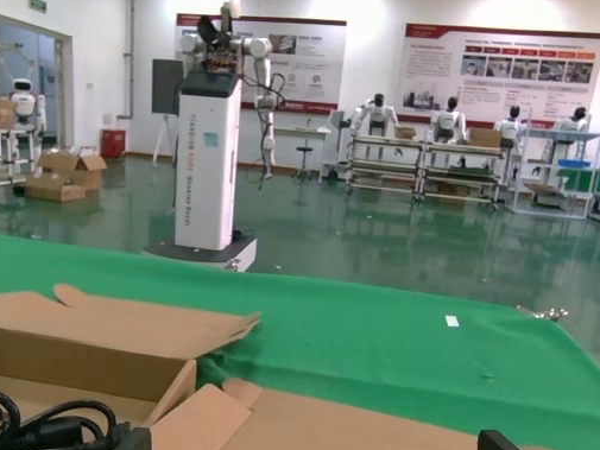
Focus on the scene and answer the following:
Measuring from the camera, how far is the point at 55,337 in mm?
456

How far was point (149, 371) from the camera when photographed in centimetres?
44.4

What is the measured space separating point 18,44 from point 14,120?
1.33 metres

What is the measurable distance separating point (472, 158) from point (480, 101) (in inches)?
37.85

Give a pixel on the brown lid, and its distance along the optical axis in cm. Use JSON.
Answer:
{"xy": [372, 447], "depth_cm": 40.6}

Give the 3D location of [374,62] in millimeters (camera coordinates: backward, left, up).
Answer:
(-6418, -1002, 2190)

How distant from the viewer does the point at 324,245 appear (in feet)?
12.64

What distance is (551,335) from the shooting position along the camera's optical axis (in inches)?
26.36

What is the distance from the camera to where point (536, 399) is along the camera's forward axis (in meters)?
0.51

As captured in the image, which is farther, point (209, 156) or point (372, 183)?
point (372, 183)

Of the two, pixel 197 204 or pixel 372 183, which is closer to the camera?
pixel 197 204

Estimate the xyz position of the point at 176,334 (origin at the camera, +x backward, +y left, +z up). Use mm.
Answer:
(-544, 147, -130)

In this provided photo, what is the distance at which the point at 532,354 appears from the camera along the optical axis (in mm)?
613

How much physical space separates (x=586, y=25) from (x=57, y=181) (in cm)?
647.8

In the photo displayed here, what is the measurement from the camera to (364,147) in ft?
20.00

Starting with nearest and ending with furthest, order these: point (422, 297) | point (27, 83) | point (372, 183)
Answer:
point (422, 297) → point (27, 83) → point (372, 183)

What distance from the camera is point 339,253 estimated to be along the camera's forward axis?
3676 mm

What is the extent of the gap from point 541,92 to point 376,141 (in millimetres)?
2295
